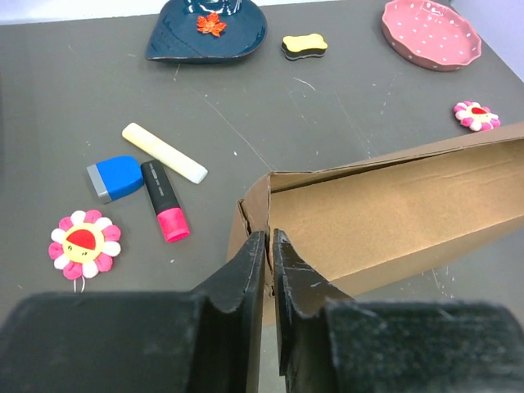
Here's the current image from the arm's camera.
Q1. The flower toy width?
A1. 6.8 cm.

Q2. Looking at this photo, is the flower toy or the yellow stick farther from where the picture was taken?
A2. The yellow stick.

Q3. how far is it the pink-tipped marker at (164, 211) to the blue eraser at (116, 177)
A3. 6.8 cm.

